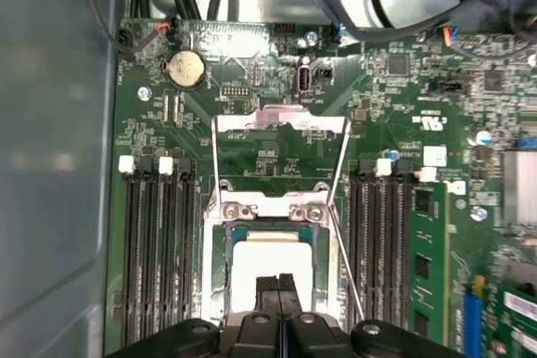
Operator: If I drew a straight line from the green motherboard at 396,103 to the coin battery at 184,68, how long would it be in mm?
Robot: 124
Operator: Let's figure out how wide the coin battery at 184,68 is. (Unit: mm)
Robot: 23
